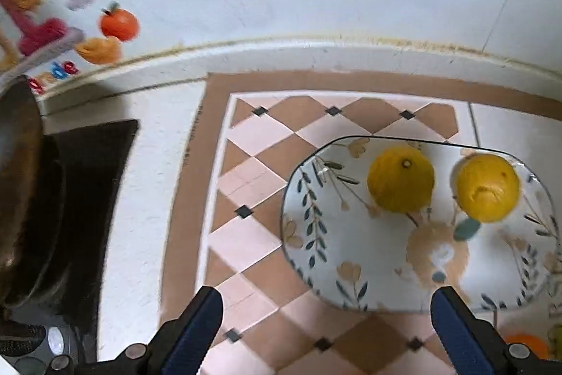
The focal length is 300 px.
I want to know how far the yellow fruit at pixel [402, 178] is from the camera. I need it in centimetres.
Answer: 22.6
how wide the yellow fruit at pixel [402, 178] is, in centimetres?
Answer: 5.6
